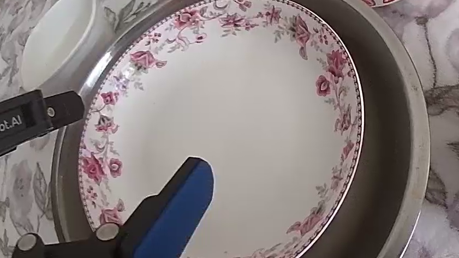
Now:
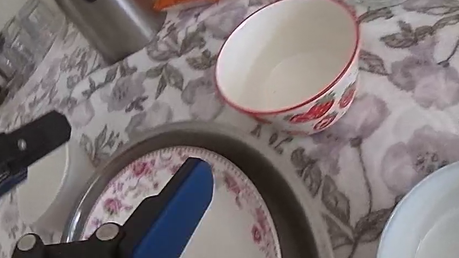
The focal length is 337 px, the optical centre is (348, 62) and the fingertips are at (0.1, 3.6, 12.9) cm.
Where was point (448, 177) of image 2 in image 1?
out of view
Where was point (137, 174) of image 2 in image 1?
[180, 24]
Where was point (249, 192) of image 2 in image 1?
[322, 36]
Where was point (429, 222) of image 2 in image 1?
out of view
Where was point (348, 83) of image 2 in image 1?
out of view
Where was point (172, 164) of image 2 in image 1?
[227, 14]
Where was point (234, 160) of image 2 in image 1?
[308, 5]
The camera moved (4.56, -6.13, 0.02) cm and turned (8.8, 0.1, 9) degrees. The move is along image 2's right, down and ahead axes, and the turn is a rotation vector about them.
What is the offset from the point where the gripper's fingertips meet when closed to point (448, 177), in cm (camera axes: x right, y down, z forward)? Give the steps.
Match in image 1: out of view, so can't triangulate
Estimated depth ≈ 16.8 cm
Right of the camera ≈ 5.3 cm
Down from the camera ≈ 6.2 cm
From the fingertips = (right, down, depth) − fingertips = (5.3, 6.2, 16.8) − (0.1, 3.6, 12.9) = (5.2, 2.6, 3.9) cm
Between the fingers? no
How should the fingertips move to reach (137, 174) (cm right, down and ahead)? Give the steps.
Match in image 1: (180, 24)
Lens distortion: too large to triangulate
Estimated depth ≈ 21.1 cm
Right of the camera ≈ -16.2 cm
Down from the camera ≈ 8.6 cm
From the fingertips = (right, down, depth) − fingertips = (-16.2, 8.6, 21.1) − (0.1, 3.6, 12.9) = (-16.3, 5.0, 8.2) cm
Between the fingers? no
